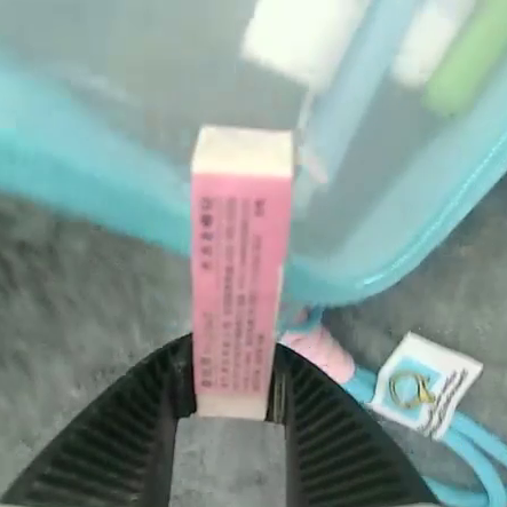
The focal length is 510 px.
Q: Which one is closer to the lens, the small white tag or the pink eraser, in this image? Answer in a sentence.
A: Measured from the camera, the closer of the small white tag and the pink eraser is the pink eraser.
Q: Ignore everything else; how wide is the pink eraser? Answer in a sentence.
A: For the pink eraser, the width is 1.6 cm.
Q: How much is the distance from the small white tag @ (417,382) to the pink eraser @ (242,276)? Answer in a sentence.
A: From the small white tag to the pink eraser it is 9.8 cm.
